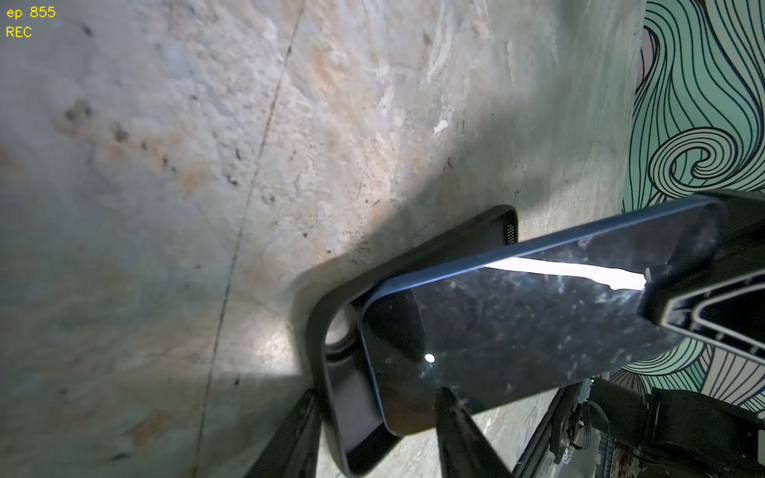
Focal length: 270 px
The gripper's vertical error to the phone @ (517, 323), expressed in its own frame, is 1.6 centimeters up.
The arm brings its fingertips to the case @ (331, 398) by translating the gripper 1.5 centimeters to the left, 0.5 centimeters up and 0.2 centimeters back.
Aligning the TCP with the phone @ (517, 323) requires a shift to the right.
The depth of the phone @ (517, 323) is 10.4 centimeters.
